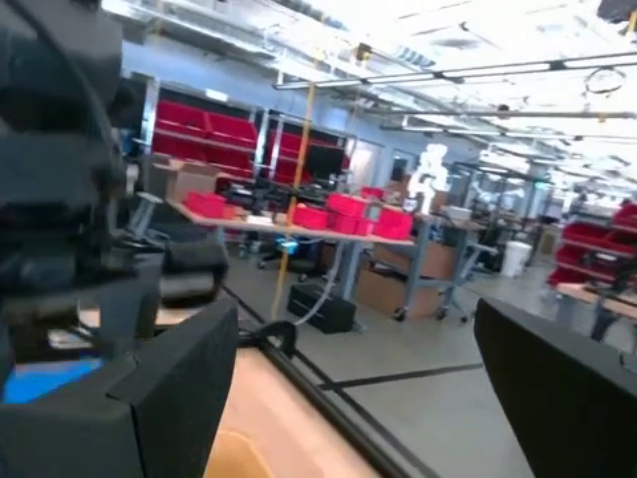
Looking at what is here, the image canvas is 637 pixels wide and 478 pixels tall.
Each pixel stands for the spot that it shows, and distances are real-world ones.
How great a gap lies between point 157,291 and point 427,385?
8.863ft

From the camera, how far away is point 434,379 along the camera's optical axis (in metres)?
2.794

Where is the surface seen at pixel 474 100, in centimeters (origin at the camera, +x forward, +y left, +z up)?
(510.4, -186.4, 166.0)

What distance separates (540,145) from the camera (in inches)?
195.84

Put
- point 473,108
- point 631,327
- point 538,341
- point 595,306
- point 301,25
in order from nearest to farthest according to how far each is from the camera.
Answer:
1. point 538,341
2. point 595,306
3. point 631,327
4. point 301,25
5. point 473,108

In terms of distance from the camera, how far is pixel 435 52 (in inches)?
184.75

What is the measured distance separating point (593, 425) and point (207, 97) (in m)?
5.022

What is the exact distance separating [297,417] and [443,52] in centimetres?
488.5

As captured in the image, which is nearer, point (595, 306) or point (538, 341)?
point (538, 341)

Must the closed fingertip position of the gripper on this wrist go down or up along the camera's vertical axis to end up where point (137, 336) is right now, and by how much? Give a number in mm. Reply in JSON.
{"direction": "down", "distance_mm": 36}

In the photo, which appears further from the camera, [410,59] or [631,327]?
[410,59]

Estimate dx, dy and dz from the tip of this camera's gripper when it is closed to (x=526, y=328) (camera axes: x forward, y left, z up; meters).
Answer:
(-0.024, -0.032, 0.001)

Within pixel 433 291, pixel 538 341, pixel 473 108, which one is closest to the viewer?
pixel 538 341

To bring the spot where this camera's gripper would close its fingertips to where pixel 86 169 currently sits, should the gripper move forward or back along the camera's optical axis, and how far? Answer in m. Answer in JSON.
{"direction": "forward", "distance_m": 0.097}

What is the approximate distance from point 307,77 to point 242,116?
0.938m

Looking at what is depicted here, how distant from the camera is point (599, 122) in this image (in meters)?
4.568

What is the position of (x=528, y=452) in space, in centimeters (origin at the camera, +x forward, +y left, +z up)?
(8.4, -4.2, -4.2)

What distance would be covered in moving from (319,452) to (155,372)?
1.724 feet

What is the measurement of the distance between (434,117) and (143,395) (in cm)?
557.2

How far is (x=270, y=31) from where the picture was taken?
4748 mm

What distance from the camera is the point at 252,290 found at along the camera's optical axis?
12.448 feet

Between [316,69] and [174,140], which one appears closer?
[174,140]

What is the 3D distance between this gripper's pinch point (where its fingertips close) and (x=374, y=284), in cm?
394.8

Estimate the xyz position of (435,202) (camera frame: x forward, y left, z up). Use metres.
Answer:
(3.785, -1.037, 0.323)

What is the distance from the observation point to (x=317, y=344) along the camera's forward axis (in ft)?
9.669

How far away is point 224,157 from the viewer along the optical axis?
4.491 metres

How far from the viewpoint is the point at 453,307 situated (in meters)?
4.325
